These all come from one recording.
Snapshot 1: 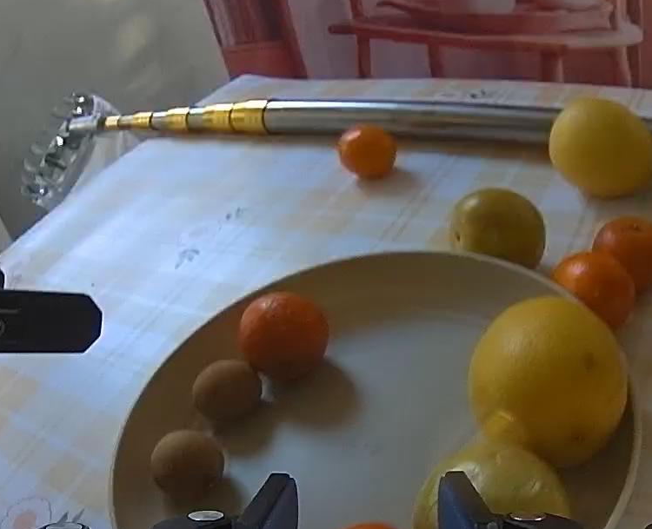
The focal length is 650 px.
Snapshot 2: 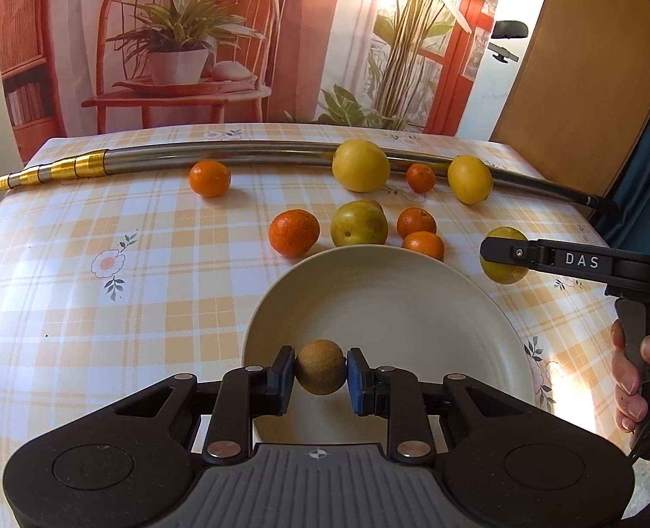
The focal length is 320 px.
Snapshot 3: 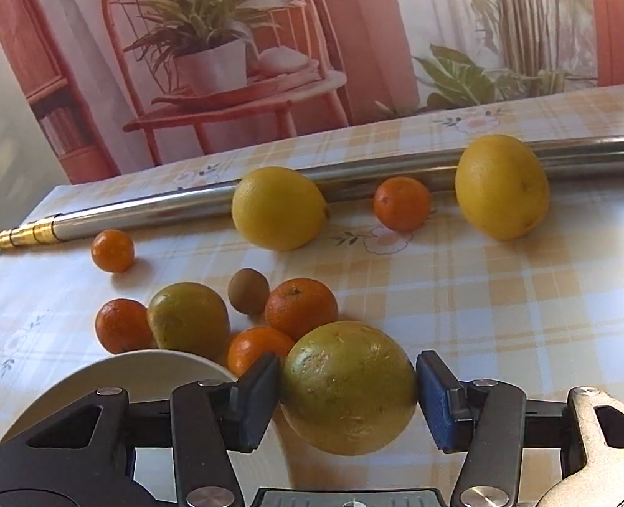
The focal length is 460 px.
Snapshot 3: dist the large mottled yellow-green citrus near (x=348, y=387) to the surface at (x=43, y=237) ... 17.8in
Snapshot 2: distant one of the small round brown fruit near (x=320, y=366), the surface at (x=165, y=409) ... the small round brown fruit near (x=320, y=366)
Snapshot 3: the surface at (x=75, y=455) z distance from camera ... 2.5in
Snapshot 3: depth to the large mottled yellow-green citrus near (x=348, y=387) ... 4.7in
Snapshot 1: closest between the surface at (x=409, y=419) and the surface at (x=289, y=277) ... the surface at (x=409, y=419)
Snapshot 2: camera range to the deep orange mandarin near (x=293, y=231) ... 9.2in
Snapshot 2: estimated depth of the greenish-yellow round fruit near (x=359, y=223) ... 9.5in
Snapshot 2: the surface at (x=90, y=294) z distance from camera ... 7.7in
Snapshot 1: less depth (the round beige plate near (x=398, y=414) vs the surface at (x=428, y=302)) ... the round beige plate near (x=398, y=414)
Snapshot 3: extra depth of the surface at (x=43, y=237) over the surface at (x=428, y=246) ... 6.9in
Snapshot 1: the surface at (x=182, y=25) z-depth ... 51.0in
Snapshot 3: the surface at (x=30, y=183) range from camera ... 46.2in
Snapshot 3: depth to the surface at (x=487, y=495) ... 2.3in
